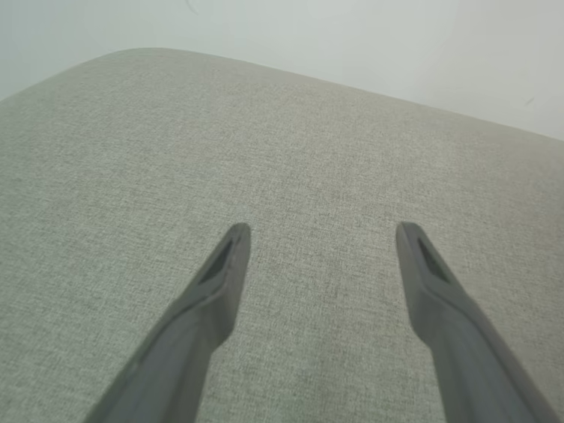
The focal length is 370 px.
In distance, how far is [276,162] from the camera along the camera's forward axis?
0.901ft

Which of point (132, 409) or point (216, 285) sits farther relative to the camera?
point (216, 285)

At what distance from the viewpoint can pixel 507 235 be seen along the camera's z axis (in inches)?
9.24

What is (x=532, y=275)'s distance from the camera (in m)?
0.211

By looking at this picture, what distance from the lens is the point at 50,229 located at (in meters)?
0.215

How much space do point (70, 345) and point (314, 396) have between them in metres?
0.112

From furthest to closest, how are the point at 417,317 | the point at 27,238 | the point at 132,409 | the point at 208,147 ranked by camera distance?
the point at 208,147 > the point at 27,238 > the point at 417,317 > the point at 132,409

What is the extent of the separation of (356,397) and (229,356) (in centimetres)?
6.1

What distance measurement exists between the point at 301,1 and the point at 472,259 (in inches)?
20.07

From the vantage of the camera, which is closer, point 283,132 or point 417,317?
point 417,317

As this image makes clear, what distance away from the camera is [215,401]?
15.5 cm

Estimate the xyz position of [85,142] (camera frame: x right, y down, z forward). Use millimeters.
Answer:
(-144, -51, 280)

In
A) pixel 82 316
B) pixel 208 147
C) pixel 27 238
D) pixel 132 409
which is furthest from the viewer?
pixel 208 147

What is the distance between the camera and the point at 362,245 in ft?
0.715

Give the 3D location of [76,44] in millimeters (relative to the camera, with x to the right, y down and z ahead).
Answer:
(-376, -308, 703)

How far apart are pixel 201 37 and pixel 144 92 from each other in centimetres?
34.2

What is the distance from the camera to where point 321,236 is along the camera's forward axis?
0.221 meters

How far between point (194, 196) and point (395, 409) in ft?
0.554

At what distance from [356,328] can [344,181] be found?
0.116 meters

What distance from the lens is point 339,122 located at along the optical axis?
0.341 m

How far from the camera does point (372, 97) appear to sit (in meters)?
0.412

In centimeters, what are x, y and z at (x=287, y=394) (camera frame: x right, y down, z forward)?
(0.2, 8.2, 15.8)

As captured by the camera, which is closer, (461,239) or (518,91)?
(461,239)
